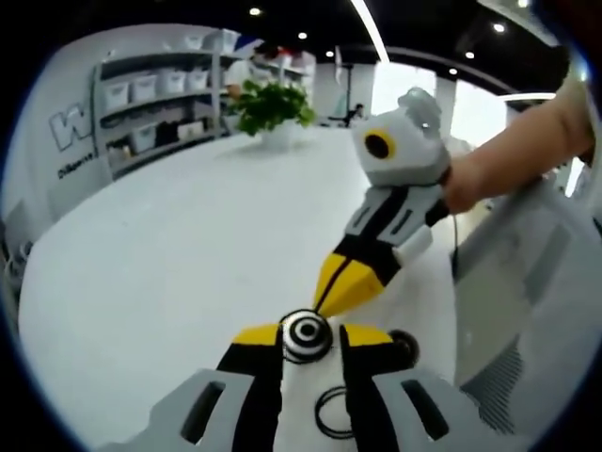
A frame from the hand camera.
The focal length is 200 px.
Q1. For this image, determine the depth of the spot at pixel (370, 228). Use inches. No need to be exact. Digits only.
A1. 6

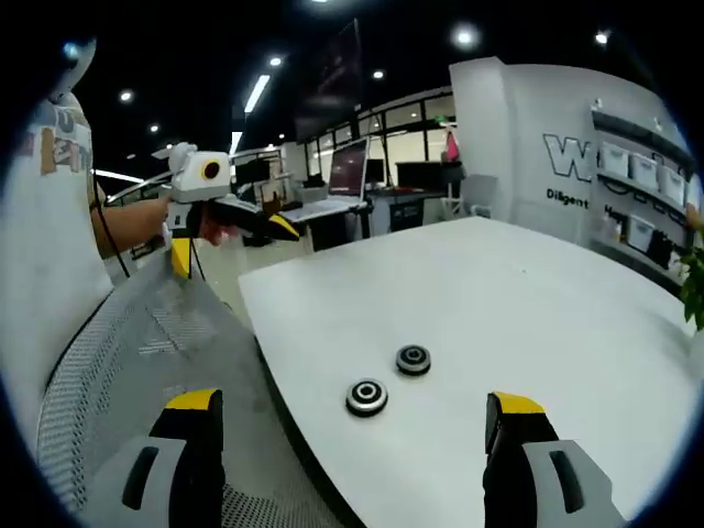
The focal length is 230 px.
Q2. For this image, determine the depth of the spot at pixel (413, 382). Use inches. No need to be exact. Digits only.
A2. 10

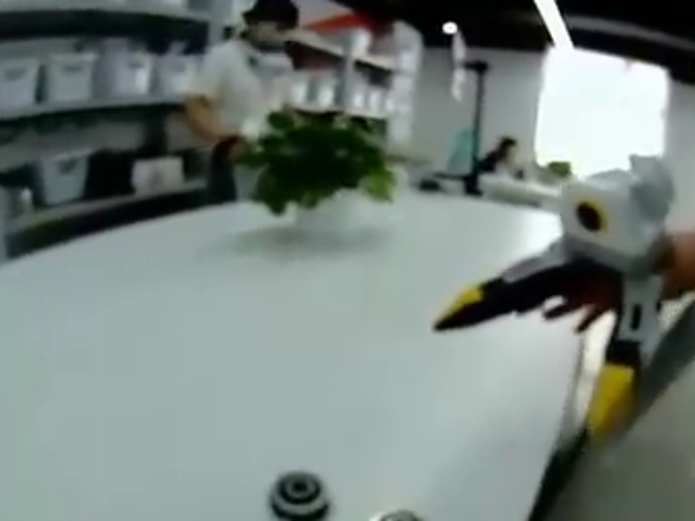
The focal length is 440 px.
Q3. For this image, determine the depth of the spot at pixel (33, 509). Use inches. No need to be exact. Digits only.
A3. 9

